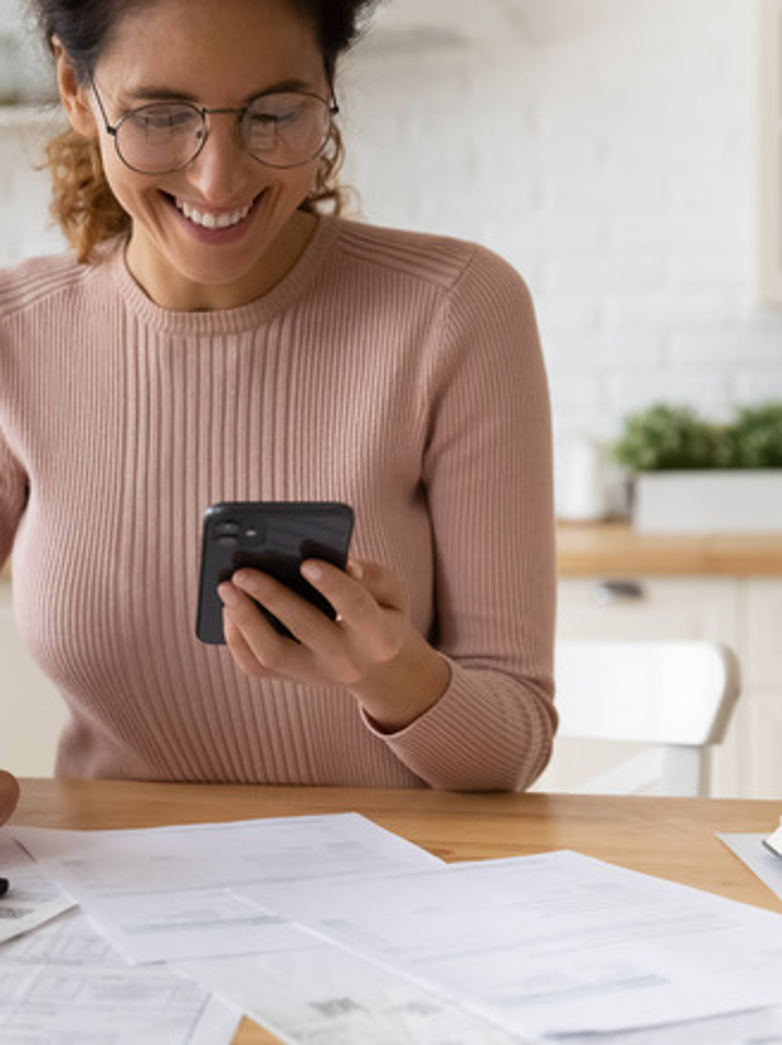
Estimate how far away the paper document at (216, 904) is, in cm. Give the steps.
Opposite edges: (50, 880), (445, 863)
Actual span: about 25.7 cm
Span in the image = sqrt((445 - 50)^2 + (880 - 863)^2) = 395 px
Focal length: about 1790 px
Distance from the camera = focal length * actual span / span in the image = 1790 * 25.7 / 395 = 116.5 cm
